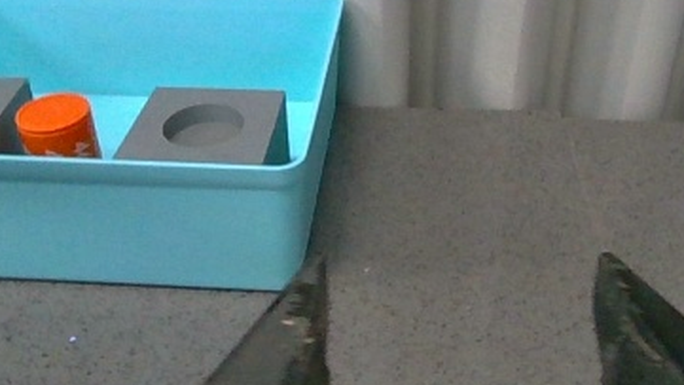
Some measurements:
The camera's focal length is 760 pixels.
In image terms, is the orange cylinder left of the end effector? Yes
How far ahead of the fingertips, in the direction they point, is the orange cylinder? 12.6 in
